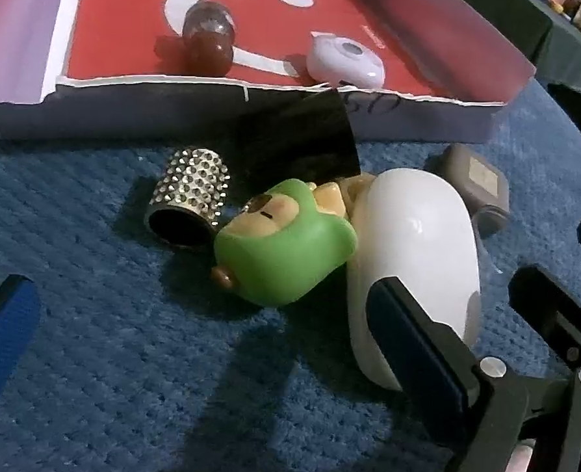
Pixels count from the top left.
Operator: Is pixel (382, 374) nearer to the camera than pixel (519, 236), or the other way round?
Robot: pixel (382, 374)
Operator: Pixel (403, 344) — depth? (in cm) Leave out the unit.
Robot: 9.7
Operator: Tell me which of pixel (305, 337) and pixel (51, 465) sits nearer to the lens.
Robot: pixel (51, 465)
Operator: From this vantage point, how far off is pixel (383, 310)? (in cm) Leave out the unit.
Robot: 10.7
